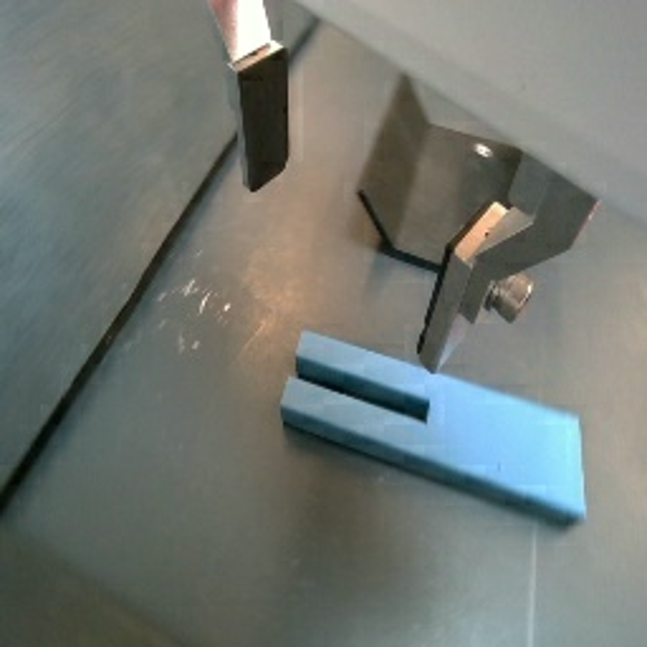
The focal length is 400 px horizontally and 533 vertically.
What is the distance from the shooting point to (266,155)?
6.05 inches

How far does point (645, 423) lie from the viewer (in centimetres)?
21.7

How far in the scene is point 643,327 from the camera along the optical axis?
9.70 inches

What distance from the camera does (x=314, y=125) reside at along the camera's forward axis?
348 millimetres

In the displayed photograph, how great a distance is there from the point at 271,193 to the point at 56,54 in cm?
15.0

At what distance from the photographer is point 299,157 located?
32.8 centimetres

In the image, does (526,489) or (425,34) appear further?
(526,489)

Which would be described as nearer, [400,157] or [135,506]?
[135,506]

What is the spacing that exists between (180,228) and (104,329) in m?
0.082

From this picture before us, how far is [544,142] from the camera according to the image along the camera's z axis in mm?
61

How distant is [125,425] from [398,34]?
208mm

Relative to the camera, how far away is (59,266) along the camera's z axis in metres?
0.226

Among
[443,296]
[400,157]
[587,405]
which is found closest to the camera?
[443,296]

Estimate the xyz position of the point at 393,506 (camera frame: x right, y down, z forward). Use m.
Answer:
(0.039, 0.068, 0.198)

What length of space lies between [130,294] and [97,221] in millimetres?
39

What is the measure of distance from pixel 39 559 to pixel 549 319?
296mm

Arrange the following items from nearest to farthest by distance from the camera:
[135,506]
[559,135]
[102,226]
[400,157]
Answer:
[559,135], [135,506], [102,226], [400,157]

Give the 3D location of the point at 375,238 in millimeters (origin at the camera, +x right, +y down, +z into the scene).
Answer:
(42, -47, 283)

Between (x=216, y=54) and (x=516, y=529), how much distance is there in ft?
1.093

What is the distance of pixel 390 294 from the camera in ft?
0.854

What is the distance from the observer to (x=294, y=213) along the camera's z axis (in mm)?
296

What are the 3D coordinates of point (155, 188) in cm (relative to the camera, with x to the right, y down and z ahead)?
(-11.1, -7.1, 27.2)

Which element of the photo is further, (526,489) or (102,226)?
(102,226)
